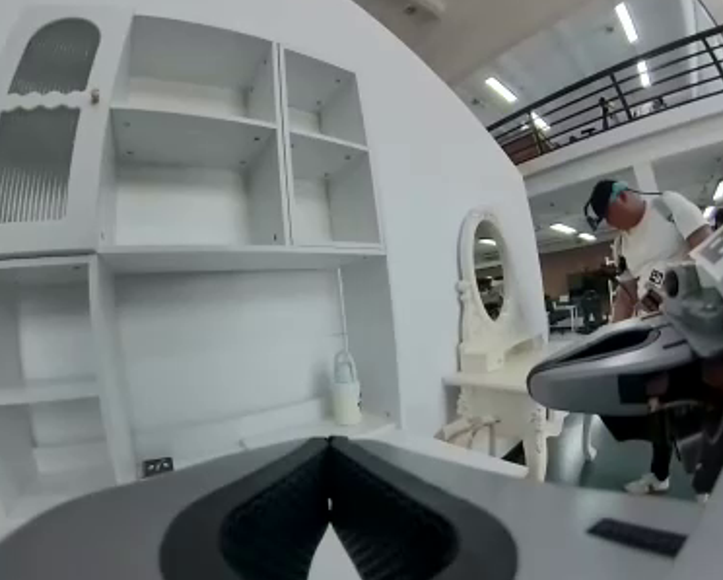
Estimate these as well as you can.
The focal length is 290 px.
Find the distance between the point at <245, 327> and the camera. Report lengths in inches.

It's roughly 31.9 in from the lens.

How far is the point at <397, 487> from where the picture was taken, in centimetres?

Depth: 7.1 cm.

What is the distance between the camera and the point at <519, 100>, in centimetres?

That's 510.1 cm.

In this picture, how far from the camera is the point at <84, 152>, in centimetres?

It's about 38.1 cm away.

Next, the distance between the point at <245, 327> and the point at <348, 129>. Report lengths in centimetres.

Approximately 70.7 cm.

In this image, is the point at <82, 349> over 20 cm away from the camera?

yes

